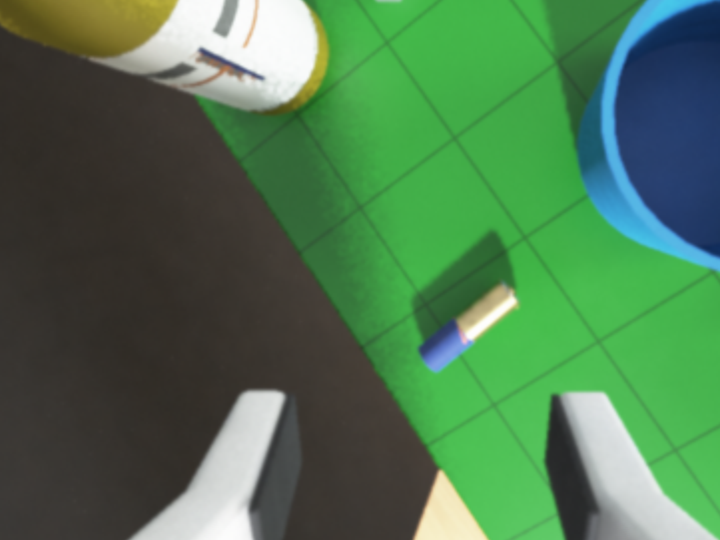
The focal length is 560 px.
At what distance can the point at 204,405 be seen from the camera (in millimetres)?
669

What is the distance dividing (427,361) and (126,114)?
808mm

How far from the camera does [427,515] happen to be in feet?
3.824

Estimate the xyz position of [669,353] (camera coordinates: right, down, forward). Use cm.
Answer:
(13.5, 3.6, 23.4)

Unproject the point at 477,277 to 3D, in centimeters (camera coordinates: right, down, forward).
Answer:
(5.6, 0.3, 25.6)

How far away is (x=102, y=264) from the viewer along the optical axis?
66.6 cm

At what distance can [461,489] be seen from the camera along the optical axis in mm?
270

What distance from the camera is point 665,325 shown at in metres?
0.233

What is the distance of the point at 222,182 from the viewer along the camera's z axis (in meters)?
1.034

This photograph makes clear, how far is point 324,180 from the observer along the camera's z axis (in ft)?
0.900

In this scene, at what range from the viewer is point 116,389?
0.583 m
